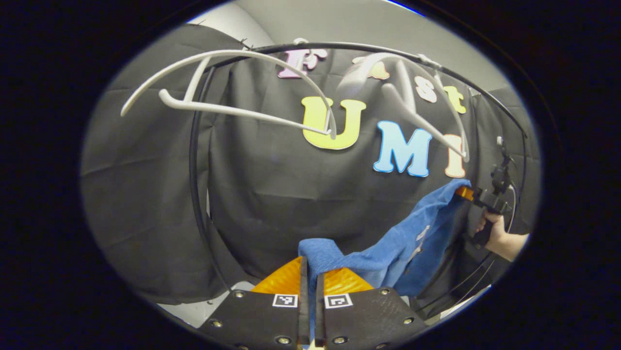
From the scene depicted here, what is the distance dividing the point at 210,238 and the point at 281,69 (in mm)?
1223

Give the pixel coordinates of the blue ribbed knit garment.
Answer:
(388, 248)

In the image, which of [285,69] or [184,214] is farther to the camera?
[285,69]

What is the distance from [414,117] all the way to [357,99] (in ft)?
1.112

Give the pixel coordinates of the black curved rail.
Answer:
(368, 47)

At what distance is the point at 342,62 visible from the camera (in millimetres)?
650

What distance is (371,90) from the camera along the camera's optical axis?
63.4 cm

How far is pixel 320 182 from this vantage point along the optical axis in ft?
2.292

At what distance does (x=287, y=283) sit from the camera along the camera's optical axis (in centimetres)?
8.2

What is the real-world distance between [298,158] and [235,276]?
107.2cm

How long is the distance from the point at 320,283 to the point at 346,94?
2.794 ft

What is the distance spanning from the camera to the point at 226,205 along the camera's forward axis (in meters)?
0.744

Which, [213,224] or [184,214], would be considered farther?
[213,224]

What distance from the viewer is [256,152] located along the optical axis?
2.308 feet

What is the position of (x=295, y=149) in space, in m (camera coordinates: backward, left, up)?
(-0.695, 0.063, 0.145)

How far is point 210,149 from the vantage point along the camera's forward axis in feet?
2.331

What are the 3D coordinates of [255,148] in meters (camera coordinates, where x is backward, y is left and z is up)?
(-0.701, 0.260, 0.161)

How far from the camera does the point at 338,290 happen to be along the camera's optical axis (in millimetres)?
74

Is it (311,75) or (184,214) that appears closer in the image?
(184,214)
